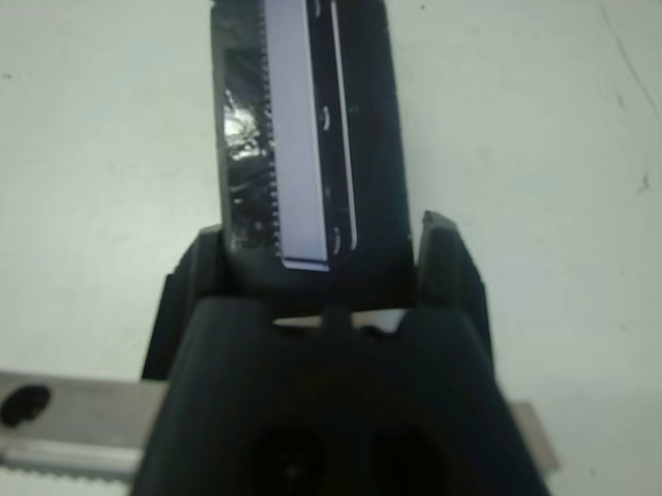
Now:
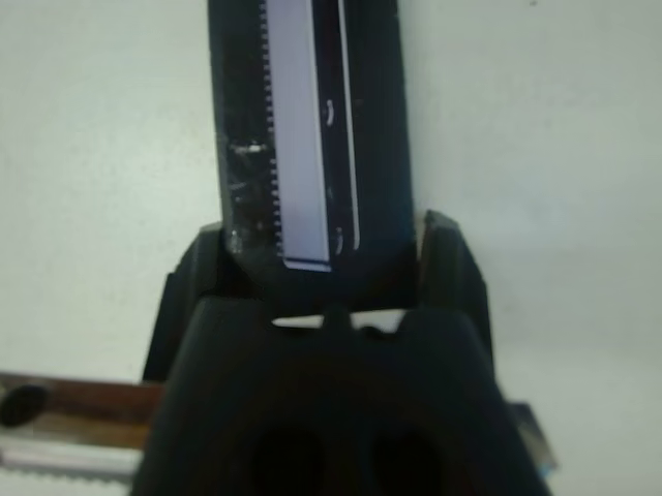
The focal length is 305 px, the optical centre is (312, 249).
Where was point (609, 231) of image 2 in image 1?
[509, 153]
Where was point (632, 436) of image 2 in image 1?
[556, 307]
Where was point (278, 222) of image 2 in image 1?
moved
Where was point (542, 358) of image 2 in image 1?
[468, 235]
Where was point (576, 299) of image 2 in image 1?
[490, 194]
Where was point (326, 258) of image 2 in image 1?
moved
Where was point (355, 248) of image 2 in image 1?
moved
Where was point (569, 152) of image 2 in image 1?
[478, 107]
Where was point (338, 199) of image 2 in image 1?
moved
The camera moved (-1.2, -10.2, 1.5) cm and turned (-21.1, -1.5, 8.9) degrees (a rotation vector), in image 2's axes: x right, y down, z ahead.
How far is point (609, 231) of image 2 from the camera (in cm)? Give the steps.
Match in image 1: (509, 153)
Lens distortion: small
With the camera's turn undone = (509, 153) rotated by (21.1, 1.5, -8.9) degrees = (539, -40)
Disparity in y = -40 - 231 = -271 px
Pixels from centre = -40 - 249 = -289 px
Depth = (focal length × move down - pixels from centre × move ahead) / disparity = (305 × (-10.2) - (-289) × 1.5) / (-271) = (-3111 - (-433.5)) / (-271) = -2677.5 / (-271) = 9.9 cm
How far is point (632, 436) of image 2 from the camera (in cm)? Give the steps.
Match in image 1: (556, 307)
Lens distortion: too large to triangulate
Depth by eye ≈ 10.1 cm
